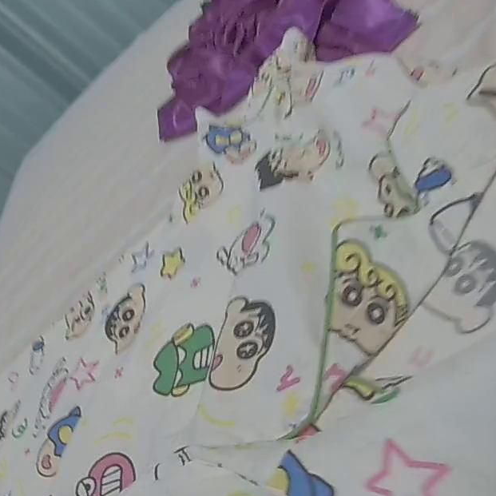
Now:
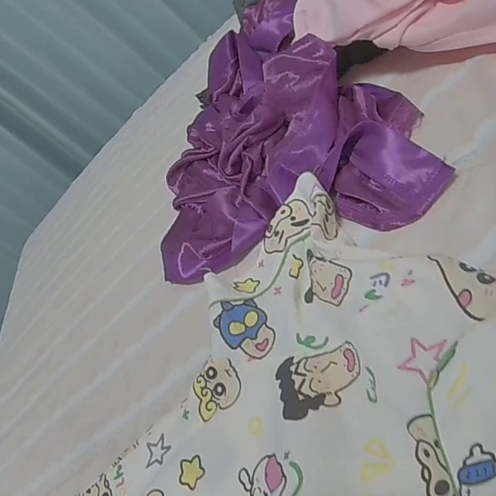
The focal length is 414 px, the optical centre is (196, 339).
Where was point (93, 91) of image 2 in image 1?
[97, 17]
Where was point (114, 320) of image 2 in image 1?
[108, 184]
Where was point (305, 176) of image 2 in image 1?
[291, 31]
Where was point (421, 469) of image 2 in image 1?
[382, 199]
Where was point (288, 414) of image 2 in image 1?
[265, 185]
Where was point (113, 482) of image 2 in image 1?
[96, 295]
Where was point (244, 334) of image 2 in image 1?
[229, 145]
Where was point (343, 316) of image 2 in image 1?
[315, 107]
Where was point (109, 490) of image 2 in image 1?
[91, 304]
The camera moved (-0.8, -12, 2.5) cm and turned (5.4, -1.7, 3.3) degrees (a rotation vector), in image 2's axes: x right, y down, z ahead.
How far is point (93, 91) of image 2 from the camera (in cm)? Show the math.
Match in image 1: (97, 17)
Lens distortion: too large to triangulate
Estimated depth ≈ 127.2 cm
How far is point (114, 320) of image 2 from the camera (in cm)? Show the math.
Match in image 1: (108, 184)
Lens distortion: too large to triangulate
Estimated depth ≈ 50.3 cm
